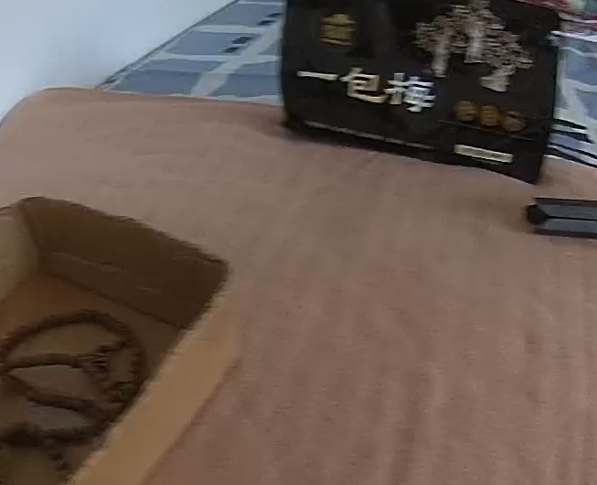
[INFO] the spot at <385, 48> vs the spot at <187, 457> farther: The spot at <385, 48>.
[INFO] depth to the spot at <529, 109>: 43.9 cm.
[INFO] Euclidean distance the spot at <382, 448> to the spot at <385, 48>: 33.0 cm.
